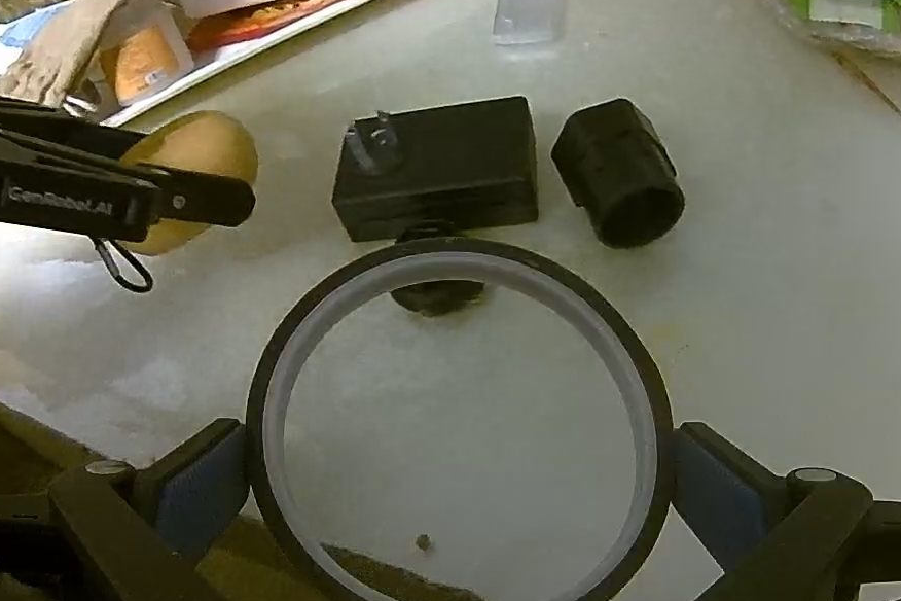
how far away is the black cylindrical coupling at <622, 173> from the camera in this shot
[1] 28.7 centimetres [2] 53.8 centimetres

1

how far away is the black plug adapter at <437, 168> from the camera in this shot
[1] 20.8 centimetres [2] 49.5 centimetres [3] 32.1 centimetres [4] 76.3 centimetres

3

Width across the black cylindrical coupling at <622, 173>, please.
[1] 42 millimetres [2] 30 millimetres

1

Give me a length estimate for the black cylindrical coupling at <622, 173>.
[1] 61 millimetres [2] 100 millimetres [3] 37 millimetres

1

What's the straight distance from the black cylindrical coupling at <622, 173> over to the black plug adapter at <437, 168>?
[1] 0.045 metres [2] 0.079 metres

2

